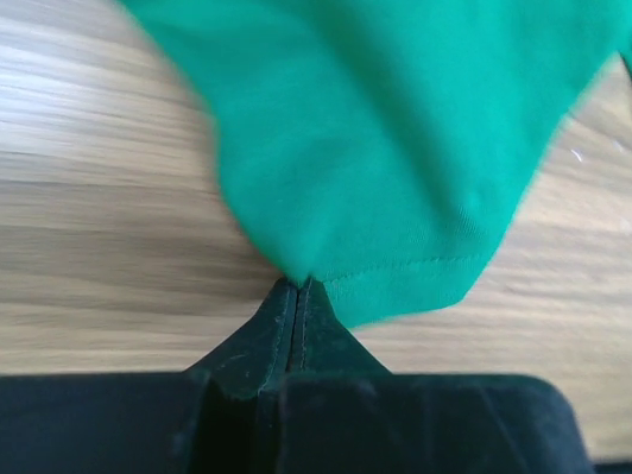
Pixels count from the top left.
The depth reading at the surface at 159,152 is 4.8in.
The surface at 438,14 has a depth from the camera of 4.8in.
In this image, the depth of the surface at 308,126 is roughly 5.1in.
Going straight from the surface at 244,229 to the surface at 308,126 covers 1.4in.
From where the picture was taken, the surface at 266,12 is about 4.4in away.
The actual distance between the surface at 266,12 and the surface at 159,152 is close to 1.7in.
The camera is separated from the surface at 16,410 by 1.3in.
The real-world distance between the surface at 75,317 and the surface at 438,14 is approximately 5.2in.
